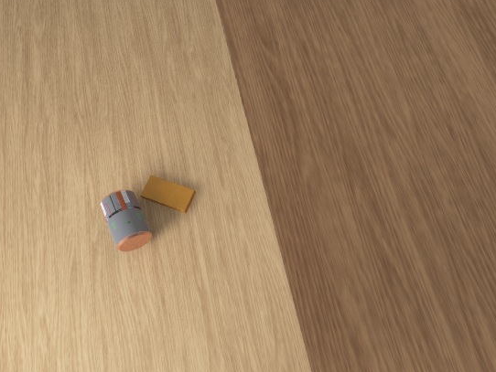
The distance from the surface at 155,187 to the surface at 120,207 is 10.2cm.
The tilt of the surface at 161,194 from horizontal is 0°.
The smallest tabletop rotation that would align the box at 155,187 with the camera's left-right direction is 21°.
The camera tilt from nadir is 24°.
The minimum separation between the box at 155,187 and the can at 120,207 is 1.2cm.
